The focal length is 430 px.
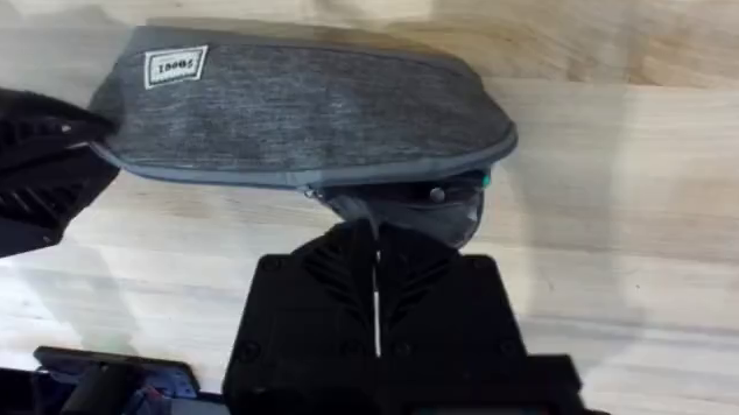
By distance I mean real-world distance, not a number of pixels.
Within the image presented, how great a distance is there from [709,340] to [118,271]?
1.823 feet

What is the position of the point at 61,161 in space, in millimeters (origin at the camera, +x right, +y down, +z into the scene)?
(-162, -24, 226)

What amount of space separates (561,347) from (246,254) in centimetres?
31.1

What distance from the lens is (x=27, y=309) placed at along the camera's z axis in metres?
0.492

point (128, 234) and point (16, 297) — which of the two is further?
point (16, 297)

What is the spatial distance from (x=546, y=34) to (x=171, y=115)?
0.674ft

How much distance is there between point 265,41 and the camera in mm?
236

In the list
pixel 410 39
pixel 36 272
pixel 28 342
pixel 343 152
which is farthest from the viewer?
pixel 28 342

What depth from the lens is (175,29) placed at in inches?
9.99

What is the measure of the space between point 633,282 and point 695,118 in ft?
0.488

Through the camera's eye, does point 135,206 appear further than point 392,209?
Yes

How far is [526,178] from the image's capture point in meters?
0.295

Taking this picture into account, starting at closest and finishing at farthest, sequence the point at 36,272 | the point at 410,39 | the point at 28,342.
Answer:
the point at 410,39 → the point at 36,272 → the point at 28,342

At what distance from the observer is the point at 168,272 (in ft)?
1.359

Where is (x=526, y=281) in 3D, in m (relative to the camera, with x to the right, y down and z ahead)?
(0.132, 0.063, 0.360)

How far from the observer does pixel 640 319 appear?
0.373 meters

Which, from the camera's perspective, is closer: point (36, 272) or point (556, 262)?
point (556, 262)

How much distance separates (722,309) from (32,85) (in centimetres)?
55.8

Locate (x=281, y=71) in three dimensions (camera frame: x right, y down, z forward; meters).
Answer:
(-0.045, -0.070, 0.217)

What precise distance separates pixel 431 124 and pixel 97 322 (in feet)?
1.553

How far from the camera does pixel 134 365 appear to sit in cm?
52.7

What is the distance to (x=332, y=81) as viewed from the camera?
213 millimetres

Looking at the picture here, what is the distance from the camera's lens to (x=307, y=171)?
213 mm
